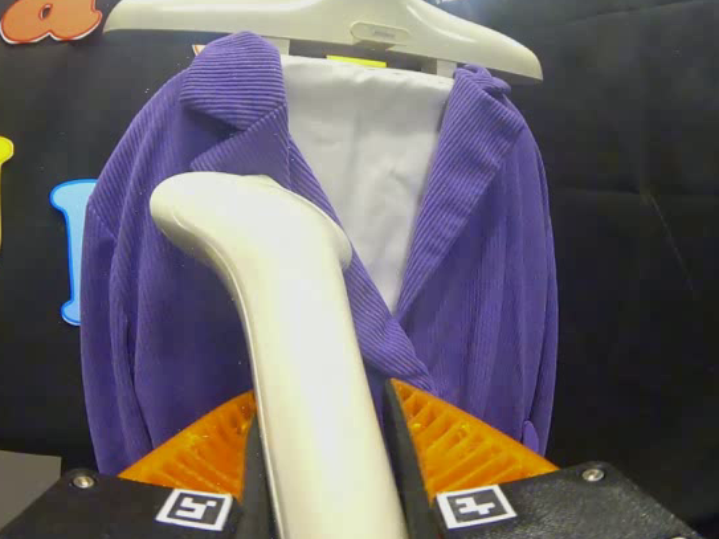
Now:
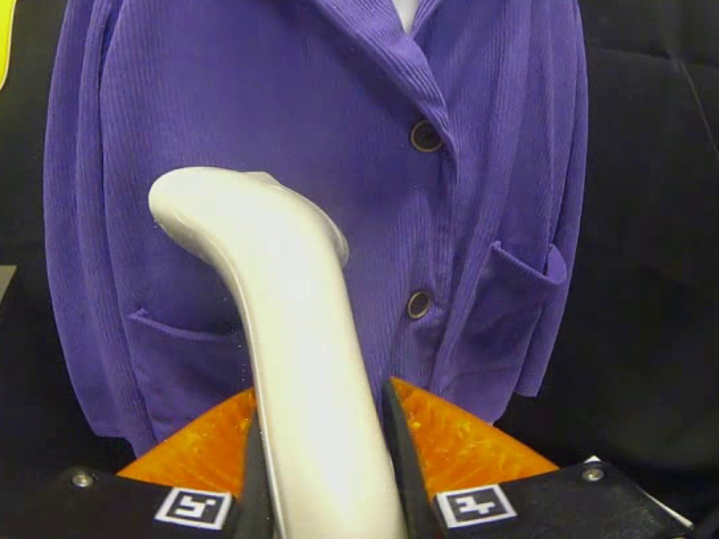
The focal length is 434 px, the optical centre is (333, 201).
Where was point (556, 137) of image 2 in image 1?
[528, 353]
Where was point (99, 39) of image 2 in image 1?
[125, 348]
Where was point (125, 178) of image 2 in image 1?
hidden
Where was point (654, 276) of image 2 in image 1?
[637, 394]
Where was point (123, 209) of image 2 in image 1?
hidden
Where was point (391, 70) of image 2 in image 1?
[383, 369]
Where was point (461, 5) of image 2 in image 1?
[441, 281]
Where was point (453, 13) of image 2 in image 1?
[433, 291]
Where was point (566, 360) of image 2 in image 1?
hidden
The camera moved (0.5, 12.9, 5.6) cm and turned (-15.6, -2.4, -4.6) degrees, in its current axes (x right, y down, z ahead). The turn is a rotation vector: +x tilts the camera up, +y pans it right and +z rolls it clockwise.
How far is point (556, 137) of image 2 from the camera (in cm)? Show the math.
In image 1: (528, 353)
Lens distortion: too large to triangulate
Depth by eye ≈ 29.9 cm
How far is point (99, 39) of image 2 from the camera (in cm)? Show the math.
In image 1: (125, 348)
Lens distortion: too large to triangulate
Depth by eye ≈ 19.9 cm
